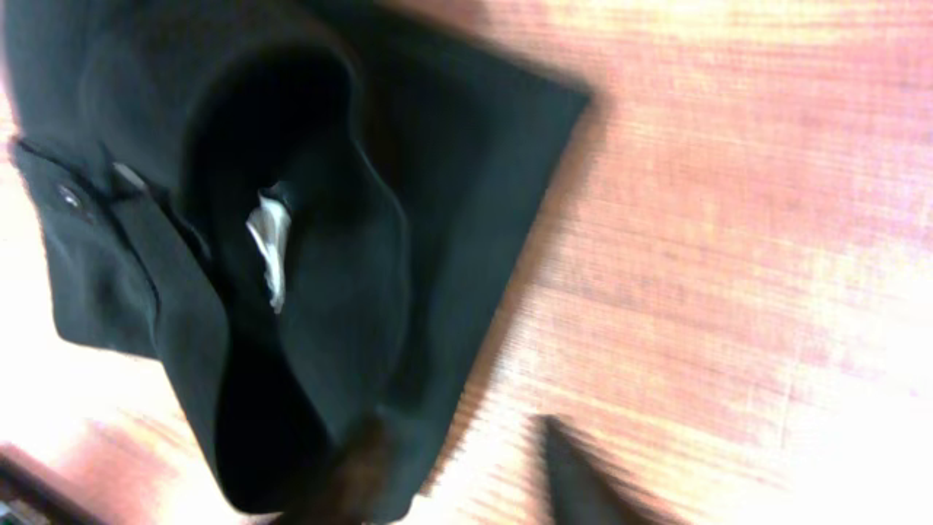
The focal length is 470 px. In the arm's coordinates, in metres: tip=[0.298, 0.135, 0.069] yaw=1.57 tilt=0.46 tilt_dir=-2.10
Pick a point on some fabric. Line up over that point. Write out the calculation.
Fabric: pixel (400, 180)
Where the gripper would land: (551, 317)
Offset right in the picture ≈ -0.050 m
Offset up in the picture ≈ 0.048 m
Picture right, in the arm's axes = (cos(yaw), sin(yaw)) = (cos(1.57), sin(1.57)) = (0.001, 1.000)
Picture up, in the arm's axes = (-sin(yaw), cos(yaw)) = (-1.000, 0.001)
Move = offset right * picture right + offset up * picture up = -0.050 * (0.001, 1.000) + 0.048 * (-1.000, 0.001) = (-0.048, -0.050) m
Goal = tip + move = (0.298, 0.135) + (-0.048, -0.050) = (0.250, 0.085) m
Length of the move = sqrt((-0.048)^2 + (-0.050)^2) = 0.069 m
Already lined up (within 0.02 m)? 0.069 >= 0.02, so no
